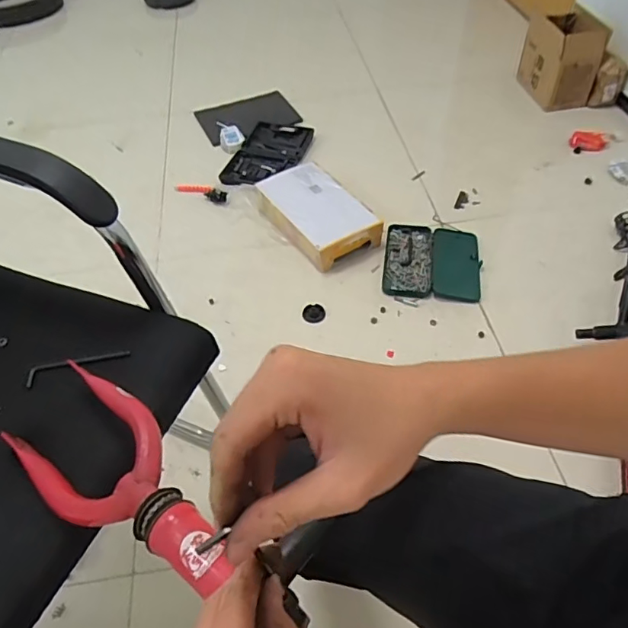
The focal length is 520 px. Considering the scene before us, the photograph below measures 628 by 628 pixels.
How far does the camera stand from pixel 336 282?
131.7cm

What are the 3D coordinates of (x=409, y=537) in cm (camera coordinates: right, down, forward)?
(7.7, 18.1, 41.8)

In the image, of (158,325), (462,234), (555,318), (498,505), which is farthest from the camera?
(462,234)

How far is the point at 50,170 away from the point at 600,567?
627 millimetres

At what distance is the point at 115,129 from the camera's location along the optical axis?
69.68 inches

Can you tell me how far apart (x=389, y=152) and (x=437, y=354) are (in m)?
0.764

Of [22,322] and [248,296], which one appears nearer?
[22,322]

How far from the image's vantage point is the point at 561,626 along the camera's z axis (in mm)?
372

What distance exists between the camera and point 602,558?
15.27 inches

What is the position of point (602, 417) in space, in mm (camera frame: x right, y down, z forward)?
(161, 58, 290)

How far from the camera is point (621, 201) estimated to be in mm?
1496

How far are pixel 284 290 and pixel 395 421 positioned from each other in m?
1.085

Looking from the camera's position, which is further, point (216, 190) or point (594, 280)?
point (216, 190)

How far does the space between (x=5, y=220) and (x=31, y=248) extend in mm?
92

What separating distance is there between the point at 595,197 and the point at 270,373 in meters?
1.585

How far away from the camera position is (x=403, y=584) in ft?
1.406

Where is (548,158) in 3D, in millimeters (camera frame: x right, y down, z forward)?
(746, -493, 1648)

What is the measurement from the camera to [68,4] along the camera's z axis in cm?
236.0

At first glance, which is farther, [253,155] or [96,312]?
[253,155]

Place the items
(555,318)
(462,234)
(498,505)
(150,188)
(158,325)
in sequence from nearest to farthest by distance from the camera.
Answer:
(498,505), (158,325), (555,318), (462,234), (150,188)

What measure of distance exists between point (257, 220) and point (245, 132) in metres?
0.403

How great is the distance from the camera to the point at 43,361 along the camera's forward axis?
0.626 meters

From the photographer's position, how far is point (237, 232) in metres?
1.438
